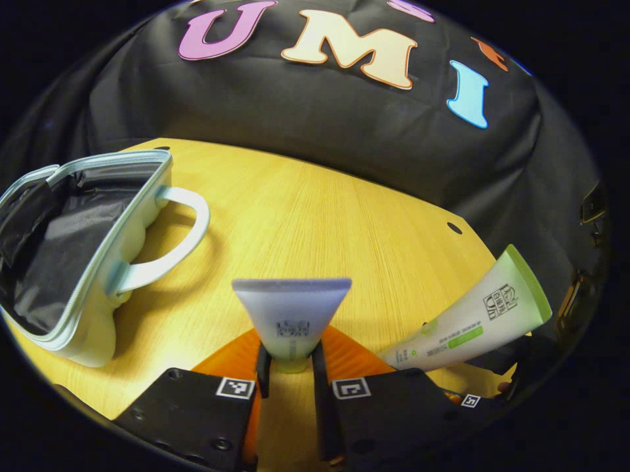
### How far away from the viewer does the spot at pixel [306, 82] sit in mm?
390mm

### Would you say the spot at pixel [254, 311] or the spot at pixel [363, 202] is farther from the camera?
the spot at pixel [363, 202]

### Determine whether the desk seen at [335, 216] or the upright tube seen at [292, 314] is closer to the camera.
the upright tube

### Looking at this photo, is the spot at pixel [382, 156] farther from the camera than the spot at pixel [219, 170]? Yes or no?
yes

### What's the z-distance of the spot at pixel [371, 122] from the camera in mm?
452mm

### depth of the spot at pixel [355, 155]
Answer in mm.
521mm

